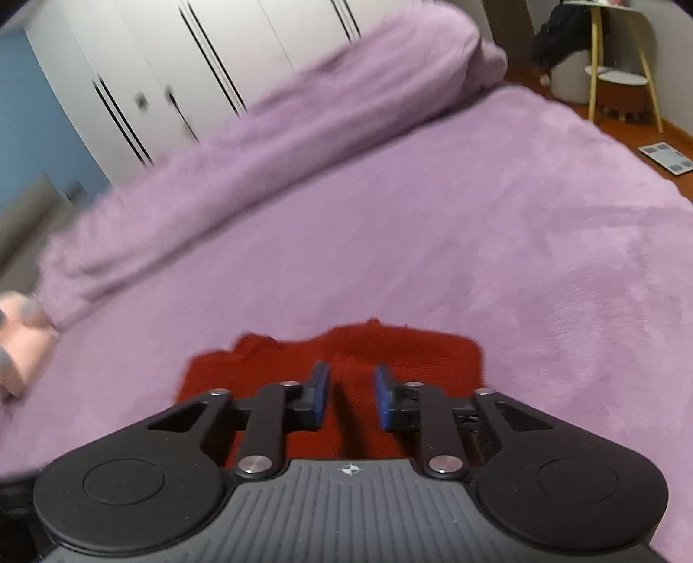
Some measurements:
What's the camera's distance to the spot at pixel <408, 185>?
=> 15.1 inches
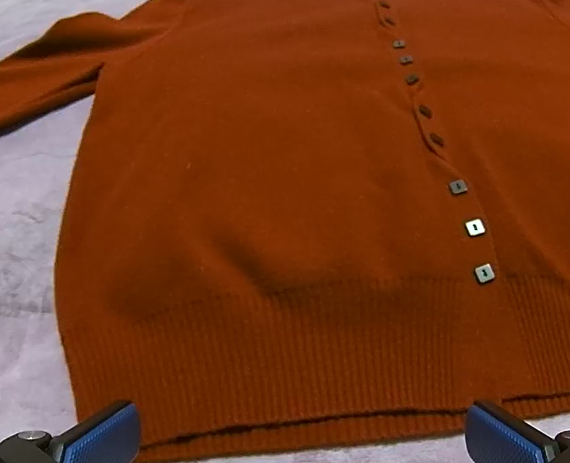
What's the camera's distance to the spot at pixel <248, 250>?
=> 10.9 inches
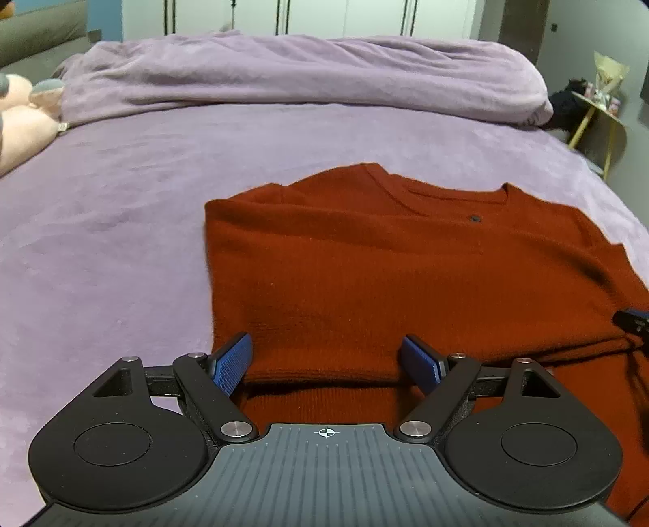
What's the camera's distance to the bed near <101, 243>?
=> 9.0 inches
